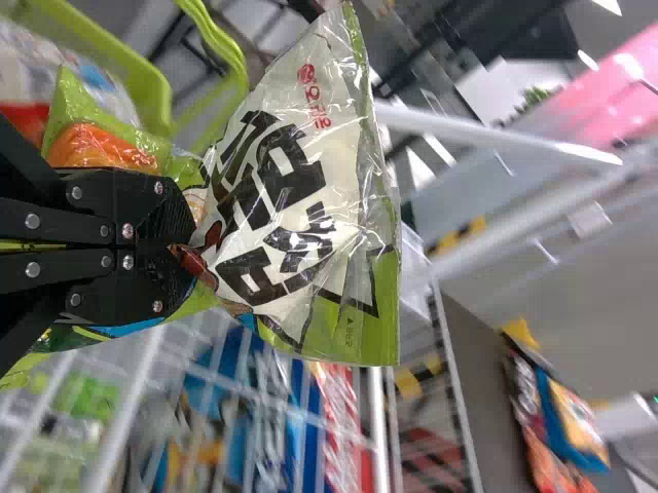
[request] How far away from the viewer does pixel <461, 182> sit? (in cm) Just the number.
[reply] 206.4
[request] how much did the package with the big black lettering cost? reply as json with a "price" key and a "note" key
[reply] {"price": null, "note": "can't tell the cost from the photo"}
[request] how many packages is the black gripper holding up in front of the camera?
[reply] just one
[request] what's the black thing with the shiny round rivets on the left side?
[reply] a robot gripper
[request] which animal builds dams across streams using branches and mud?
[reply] a beaver
